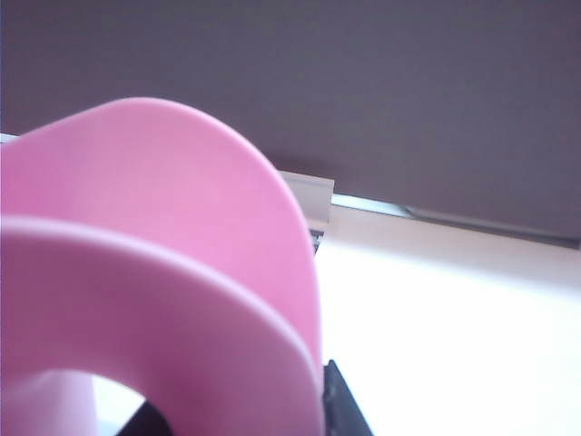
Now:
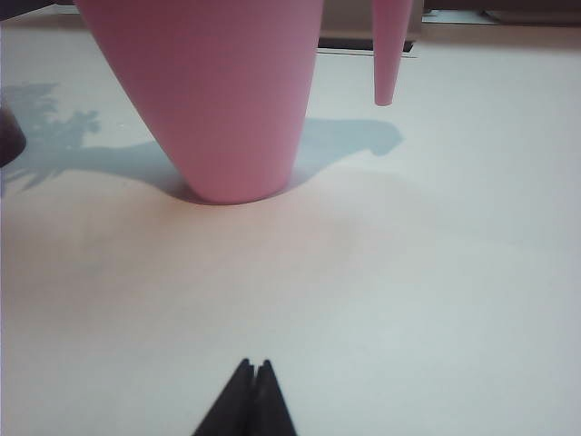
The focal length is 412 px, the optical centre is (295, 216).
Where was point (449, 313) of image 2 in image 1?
out of view
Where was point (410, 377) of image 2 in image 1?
out of view
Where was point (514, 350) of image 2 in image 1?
out of view
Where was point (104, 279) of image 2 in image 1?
out of view
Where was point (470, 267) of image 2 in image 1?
out of view
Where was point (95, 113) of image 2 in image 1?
out of view
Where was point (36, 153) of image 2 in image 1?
out of view
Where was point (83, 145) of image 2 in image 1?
out of view
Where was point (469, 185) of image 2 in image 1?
out of view
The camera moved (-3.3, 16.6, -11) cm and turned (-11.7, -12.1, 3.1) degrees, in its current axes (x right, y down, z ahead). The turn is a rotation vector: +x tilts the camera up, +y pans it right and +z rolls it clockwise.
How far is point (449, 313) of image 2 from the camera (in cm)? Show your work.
Same point in image 1: out of view, so can't triangulate
Depth by eye ≈ 22.5 cm
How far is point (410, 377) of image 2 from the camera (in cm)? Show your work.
Same point in image 1: out of view, so can't triangulate
Depth by eye ≈ 19.8 cm
